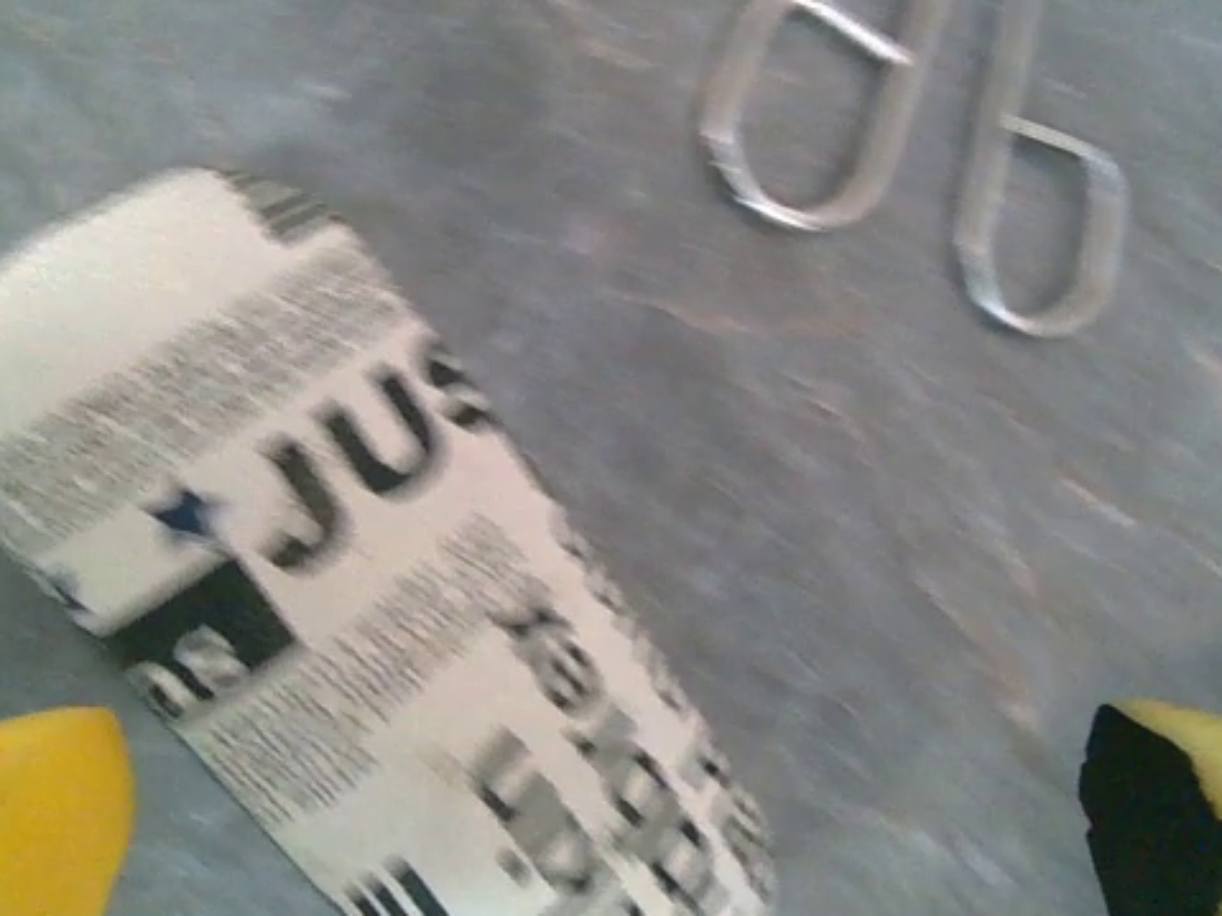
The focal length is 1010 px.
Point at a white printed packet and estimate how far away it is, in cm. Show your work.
Location: (192, 401)
Edge pixels: (199, 755), (537, 487)
Size in the image = √((537 − 199)² + (755 − 487)²) = 431 px
True size ≈ 5.7 cm
Distance from the camera = focal length × true size / size in the image = 1010 × 5.7 / 431 = 13.4 cm
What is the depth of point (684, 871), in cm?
15.5
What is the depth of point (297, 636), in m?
0.126
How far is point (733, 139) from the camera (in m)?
0.193
